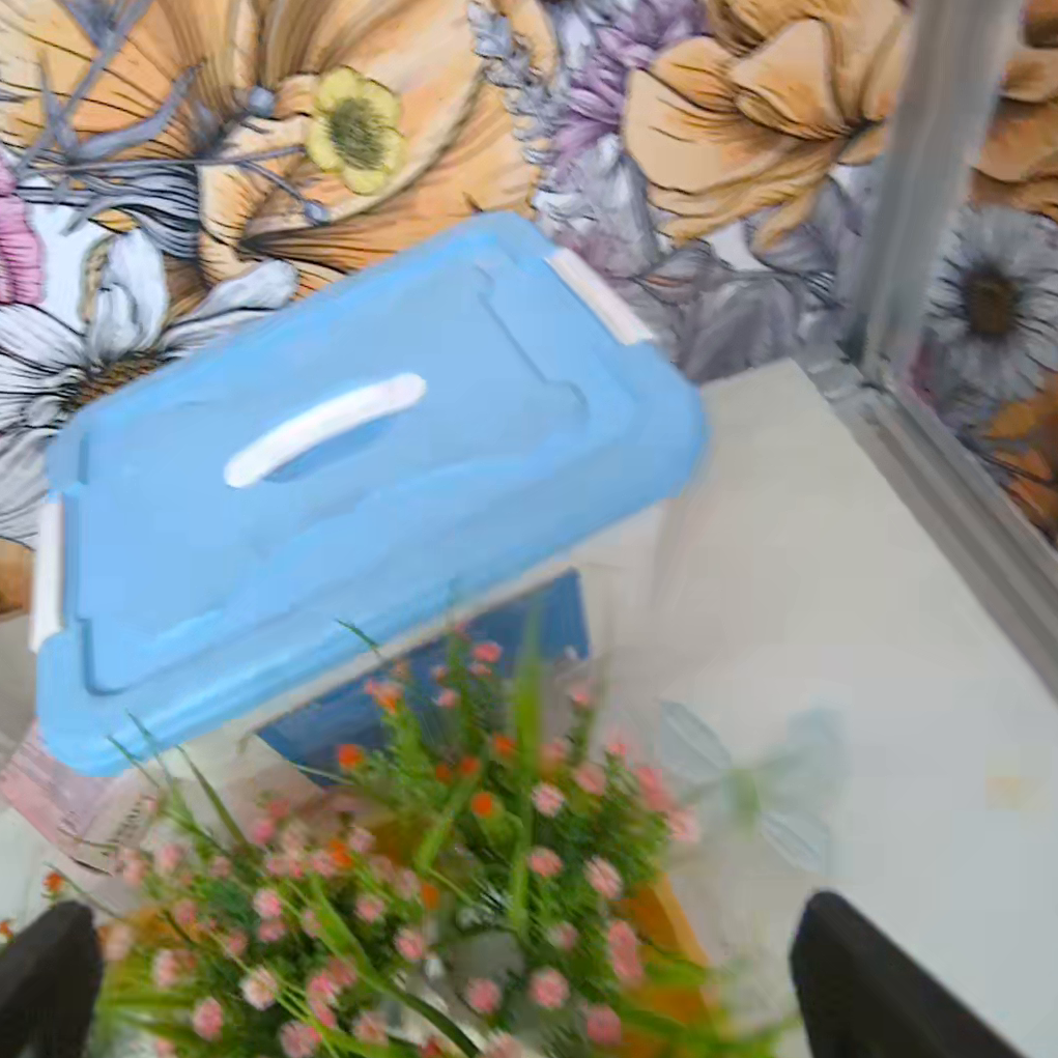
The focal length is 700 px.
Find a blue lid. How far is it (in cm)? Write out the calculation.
Location: (409, 436)
Endpoints: (59, 613), (638, 325)
Apparent size = √((638 − 59)² + (613 − 325)²) = 647 px
Actual size ≈ 30.5 cm
Depth = focal length × actual size / apparent size = 700 × 30.5 / 647 = 33.0 cm
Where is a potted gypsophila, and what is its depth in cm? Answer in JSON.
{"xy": [403, 950], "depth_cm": 24.4}
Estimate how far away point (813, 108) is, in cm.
45.5
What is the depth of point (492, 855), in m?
0.26
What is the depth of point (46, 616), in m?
0.34
